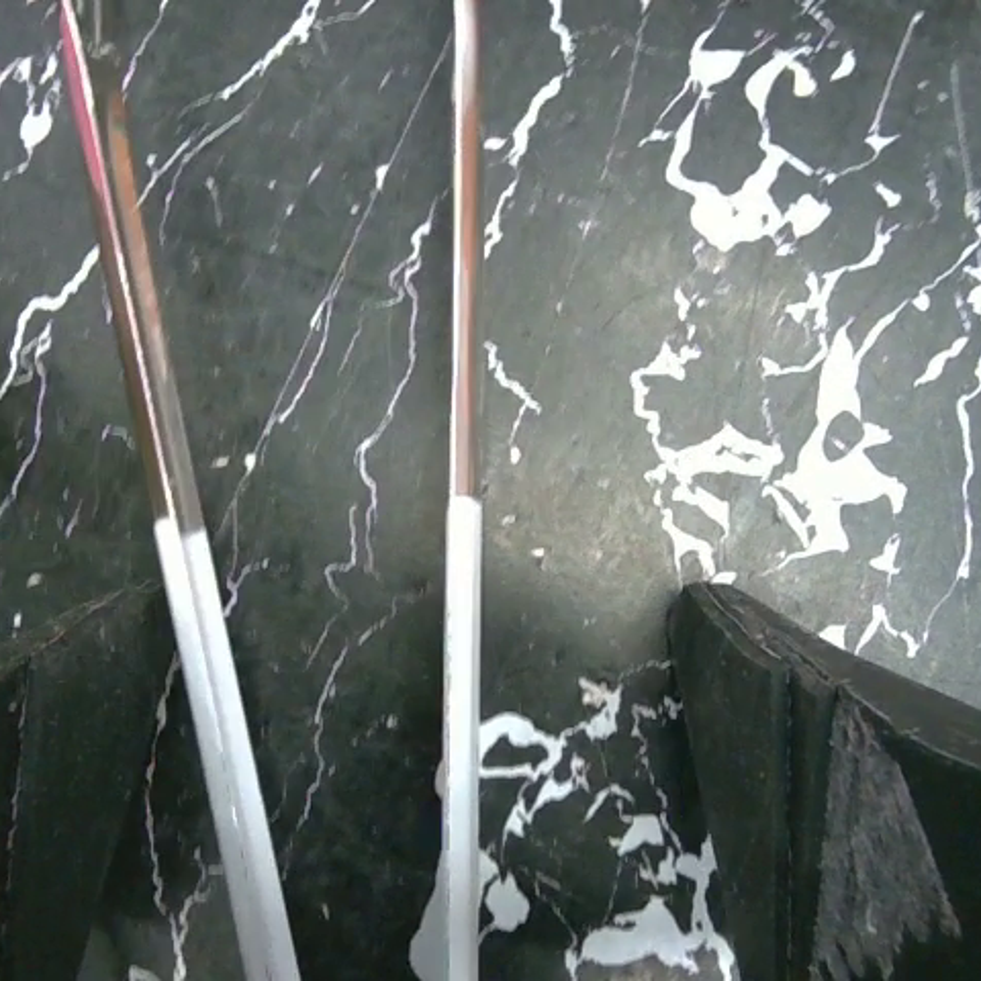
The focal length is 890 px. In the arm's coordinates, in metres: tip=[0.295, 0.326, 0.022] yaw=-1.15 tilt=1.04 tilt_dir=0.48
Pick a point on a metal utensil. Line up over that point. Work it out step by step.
Metal utensil: at (97, 101)
Spot straight below the gripper: (425, 603)
Offset right in the picture ≈ -0.063 m
Offset up in the picture ≈ 0.097 m
Picture right, in the arm's axes = (cos(yaw), sin(yaw)) = (cos(-1.15), sin(-1.15)) = (0.408, -0.913)
Picture up, in the arm's axes = (-sin(yaw), cos(yaw)) = (0.913, 0.408)
Move = offset right × picture right + offset up × picture up = -0.063 × (0.408, -0.913) + 0.097 × (0.913, 0.408) = (0.063, 0.097) m
Target = tip + move = (0.295, 0.326) + (0.063, 0.097) = (0.358, 0.423) m
Length of the move = √(0.063² + 0.097²) = 0.116 m
Lined up already (within 0.02 m)? 0.116 ≥ 0.02, so no
